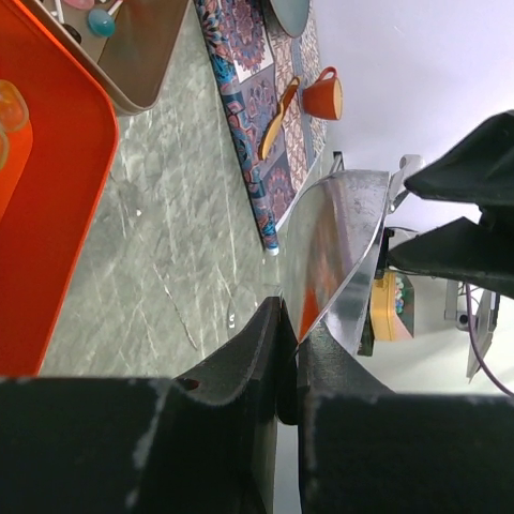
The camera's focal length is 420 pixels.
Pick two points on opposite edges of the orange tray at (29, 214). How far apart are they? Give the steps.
Real size ≈ 13.3 cm
Opposite edges: (43, 27), (43, 357)
Size in the image = 357 - 27 = 330 px
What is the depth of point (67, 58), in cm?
17.9
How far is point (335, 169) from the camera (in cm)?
90.1
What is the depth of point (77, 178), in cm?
20.2
